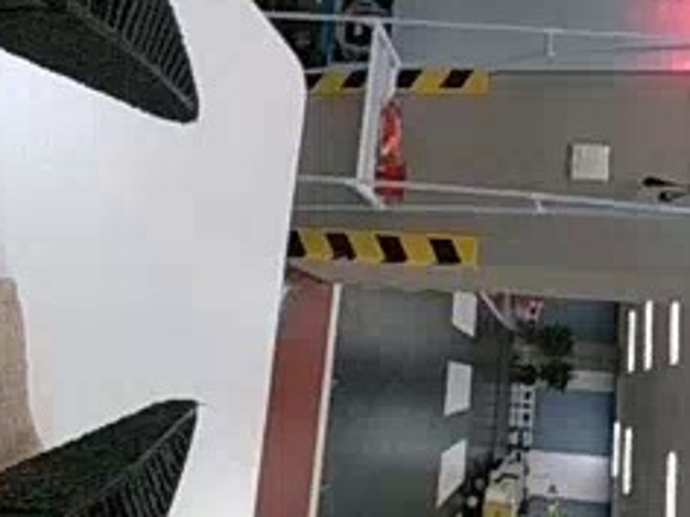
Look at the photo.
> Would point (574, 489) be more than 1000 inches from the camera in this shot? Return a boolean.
False
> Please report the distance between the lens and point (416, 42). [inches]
About 91.8 inches
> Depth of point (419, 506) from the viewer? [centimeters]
About 555.8 centimeters
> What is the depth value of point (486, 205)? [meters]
About 2.125 meters
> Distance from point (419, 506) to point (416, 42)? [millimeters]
About 4428 millimeters
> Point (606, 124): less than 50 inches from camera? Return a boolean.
False
